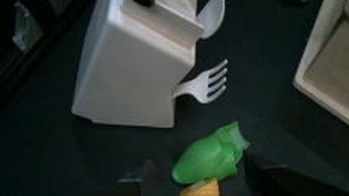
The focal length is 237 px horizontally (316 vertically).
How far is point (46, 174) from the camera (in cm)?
25.0
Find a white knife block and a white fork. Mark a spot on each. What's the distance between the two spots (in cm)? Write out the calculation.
White knife block: pixel (129, 32), depth ≈ 14.9 cm
White fork: pixel (207, 81), depth ≈ 20.0 cm
Difference across the image ≈ 5.5 cm
Depth difference = 20.0 − 14.9 = 5.1 cm
Straight-line distance = √(difference across the image² + depth difference²) = √(5.5² + 5.1²) = 7.5 cm
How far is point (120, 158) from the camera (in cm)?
25.7
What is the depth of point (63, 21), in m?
0.288
